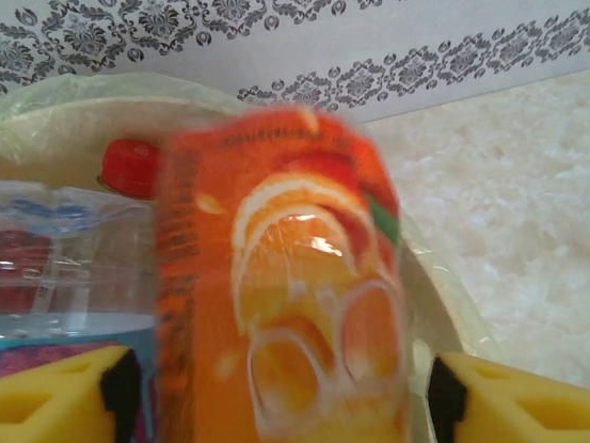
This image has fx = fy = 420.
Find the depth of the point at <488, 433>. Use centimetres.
I'd estimate 7.0 centimetres.
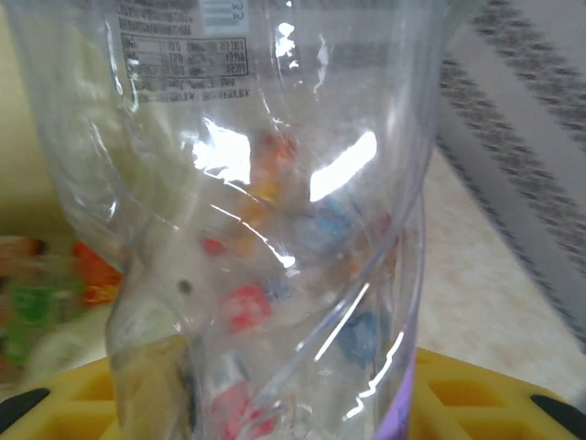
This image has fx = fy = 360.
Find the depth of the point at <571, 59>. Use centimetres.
I'd estimate 58.5 centimetres.
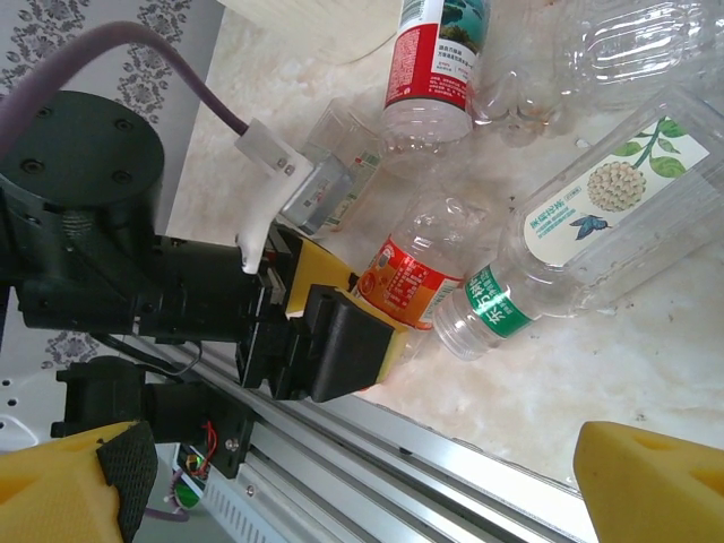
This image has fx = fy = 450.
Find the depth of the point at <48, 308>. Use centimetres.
I'd estimate 20.3 centimetres.
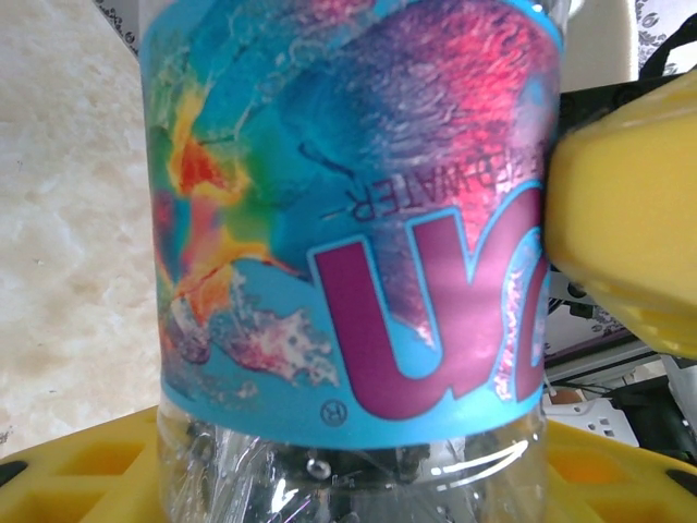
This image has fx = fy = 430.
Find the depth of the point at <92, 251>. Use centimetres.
I'd estimate 36.2 centimetres.
